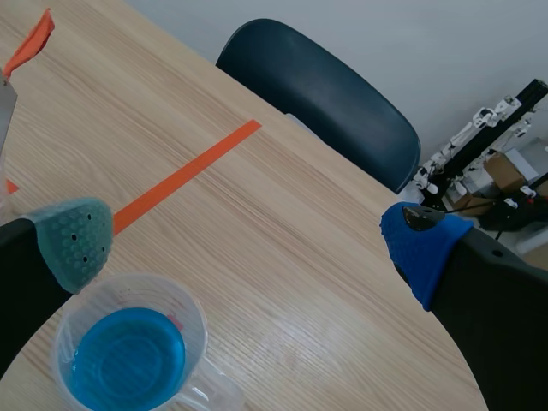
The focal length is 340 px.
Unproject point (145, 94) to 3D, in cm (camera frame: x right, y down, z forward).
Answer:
(-19.3, -15.7, 47.8)

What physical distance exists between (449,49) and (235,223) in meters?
1.310

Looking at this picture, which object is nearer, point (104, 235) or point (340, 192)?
point (104, 235)

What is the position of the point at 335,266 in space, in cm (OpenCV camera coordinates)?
(7.0, 7.9, 42.0)

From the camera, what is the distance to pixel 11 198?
0.320 metres

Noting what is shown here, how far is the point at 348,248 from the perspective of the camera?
0.446m

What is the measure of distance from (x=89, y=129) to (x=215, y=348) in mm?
298

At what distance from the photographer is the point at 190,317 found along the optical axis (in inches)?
9.56

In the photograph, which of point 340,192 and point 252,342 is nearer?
point 252,342

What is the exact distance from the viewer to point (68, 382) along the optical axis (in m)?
0.214

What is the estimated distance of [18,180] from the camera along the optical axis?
333 mm

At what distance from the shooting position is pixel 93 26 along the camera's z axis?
0.529 metres

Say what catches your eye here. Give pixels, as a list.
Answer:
- blue beaker [193,320]

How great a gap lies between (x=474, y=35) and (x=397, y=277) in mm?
1252

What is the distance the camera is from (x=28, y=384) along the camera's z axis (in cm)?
24.4

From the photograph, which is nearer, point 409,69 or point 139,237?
point 139,237

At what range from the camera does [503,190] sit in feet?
5.776

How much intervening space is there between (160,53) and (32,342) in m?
0.461
